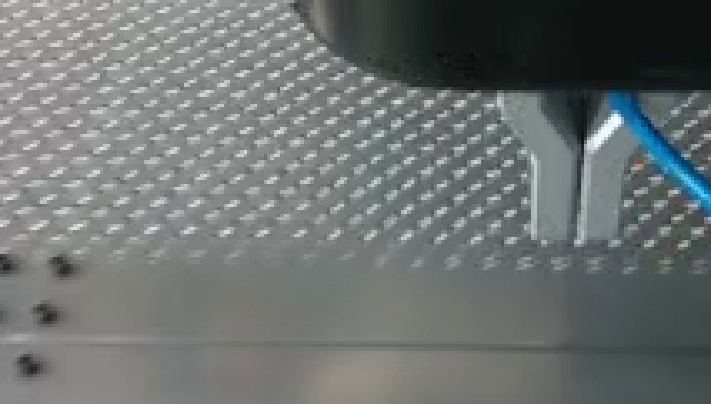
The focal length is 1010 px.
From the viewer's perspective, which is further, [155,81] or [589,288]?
[155,81]

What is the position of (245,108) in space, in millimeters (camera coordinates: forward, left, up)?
(644, 68, 58)

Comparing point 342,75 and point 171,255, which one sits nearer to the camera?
point 171,255

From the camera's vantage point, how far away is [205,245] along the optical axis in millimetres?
572

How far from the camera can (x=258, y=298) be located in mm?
547

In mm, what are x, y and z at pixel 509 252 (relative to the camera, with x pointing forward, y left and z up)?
(564, -86, -28)

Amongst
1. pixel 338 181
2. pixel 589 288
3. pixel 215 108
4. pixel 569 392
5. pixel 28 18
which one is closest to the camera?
pixel 569 392

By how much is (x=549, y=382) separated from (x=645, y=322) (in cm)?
6.6

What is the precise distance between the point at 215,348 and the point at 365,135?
16.8cm

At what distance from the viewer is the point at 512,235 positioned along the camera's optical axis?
0.571 meters

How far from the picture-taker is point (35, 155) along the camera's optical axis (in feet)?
2.034

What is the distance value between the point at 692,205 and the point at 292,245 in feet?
0.770

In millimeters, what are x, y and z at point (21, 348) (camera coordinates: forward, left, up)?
(532, 162, -72)

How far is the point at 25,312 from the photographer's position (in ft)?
1.791

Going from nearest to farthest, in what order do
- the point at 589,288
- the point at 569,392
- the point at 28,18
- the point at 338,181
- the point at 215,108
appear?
1. the point at 569,392
2. the point at 589,288
3. the point at 338,181
4. the point at 215,108
5. the point at 28,18

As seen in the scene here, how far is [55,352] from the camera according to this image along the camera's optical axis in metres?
0.530

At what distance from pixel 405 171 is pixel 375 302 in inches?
3.77

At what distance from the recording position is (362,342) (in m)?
0.527

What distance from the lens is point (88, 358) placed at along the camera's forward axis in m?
0.527

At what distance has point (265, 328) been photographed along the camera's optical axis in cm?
53.5

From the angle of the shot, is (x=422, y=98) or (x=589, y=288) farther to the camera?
(x=422, y=98)

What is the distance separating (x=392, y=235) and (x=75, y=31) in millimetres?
270

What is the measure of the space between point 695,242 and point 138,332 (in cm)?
30.6
